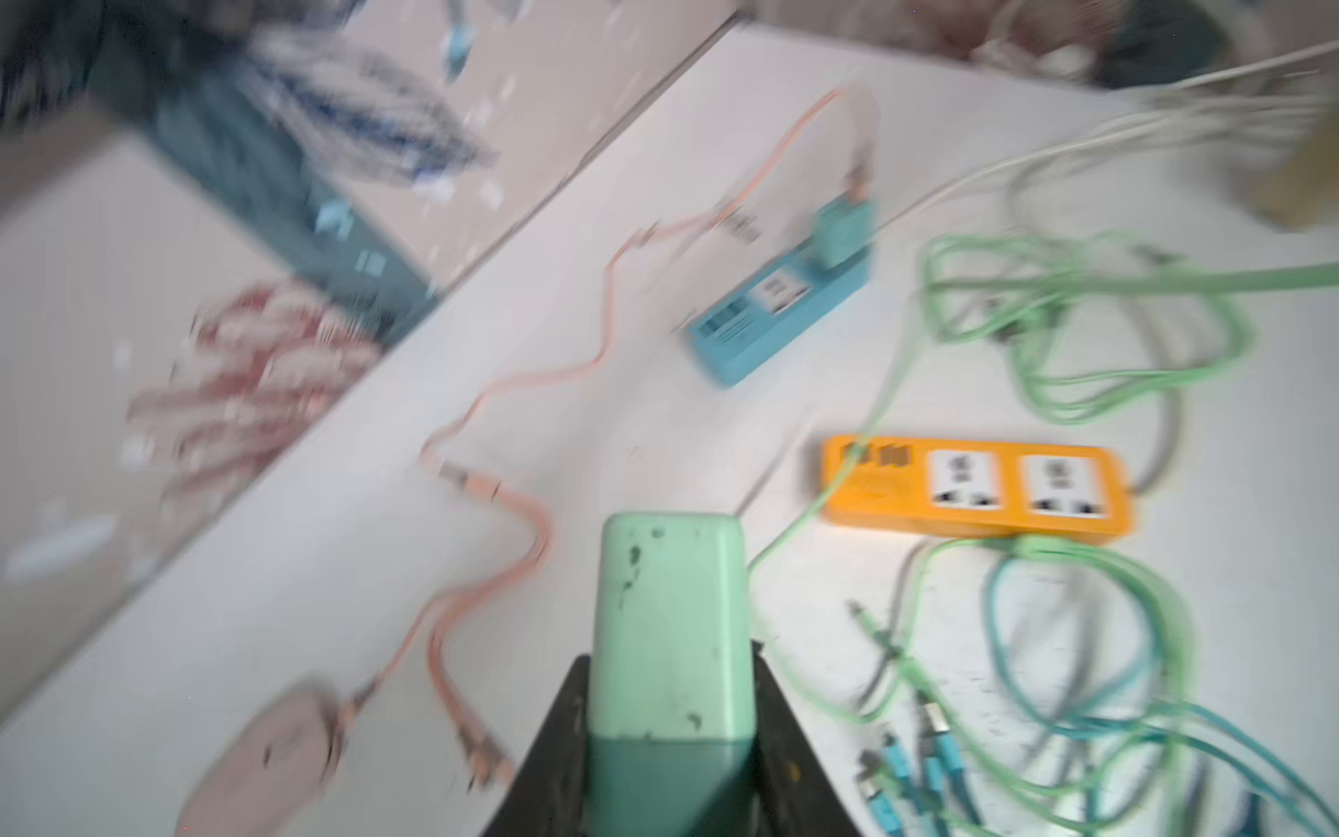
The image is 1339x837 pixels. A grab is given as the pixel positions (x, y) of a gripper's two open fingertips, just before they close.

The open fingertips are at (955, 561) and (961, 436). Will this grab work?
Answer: Yes

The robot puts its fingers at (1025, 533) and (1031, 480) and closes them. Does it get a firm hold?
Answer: No

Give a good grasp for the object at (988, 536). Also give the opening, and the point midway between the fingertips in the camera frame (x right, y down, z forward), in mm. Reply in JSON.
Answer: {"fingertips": [[974, 560], [1010, 439]], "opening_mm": 81, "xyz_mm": [202, 51, 291]}

